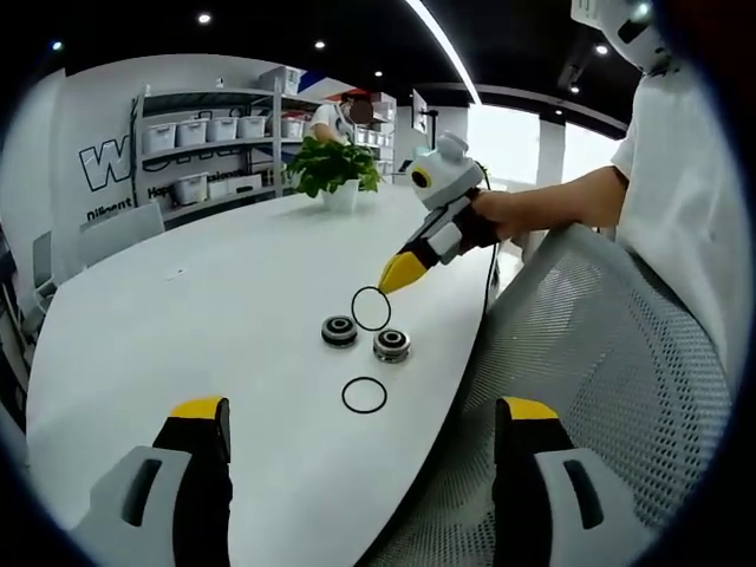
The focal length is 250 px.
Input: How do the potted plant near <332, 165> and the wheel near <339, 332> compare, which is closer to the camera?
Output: wheel
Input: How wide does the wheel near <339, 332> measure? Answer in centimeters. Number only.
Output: 4.1
